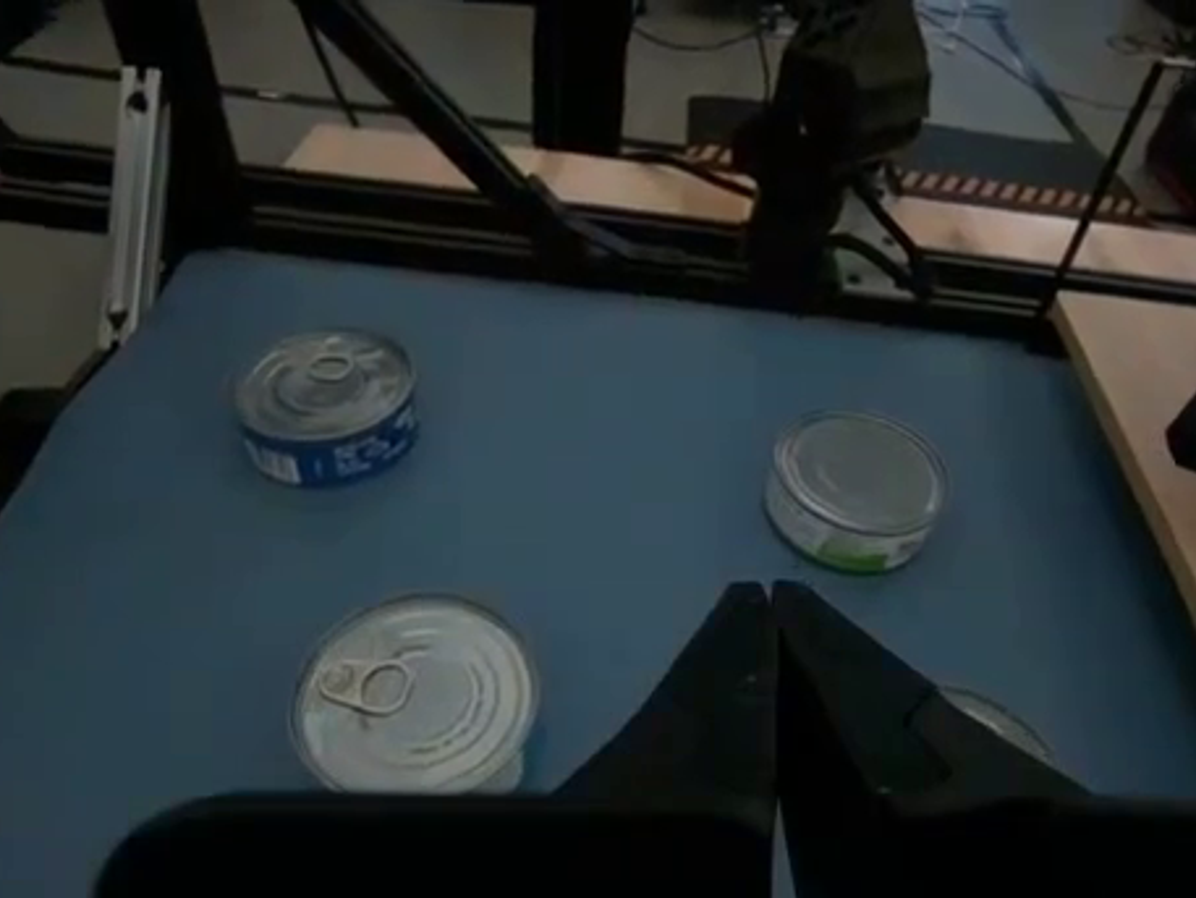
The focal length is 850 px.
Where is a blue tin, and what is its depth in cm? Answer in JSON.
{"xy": [325, 394], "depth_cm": 40.2}
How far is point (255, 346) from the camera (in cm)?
46.4
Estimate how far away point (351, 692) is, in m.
0.298
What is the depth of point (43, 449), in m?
0.398
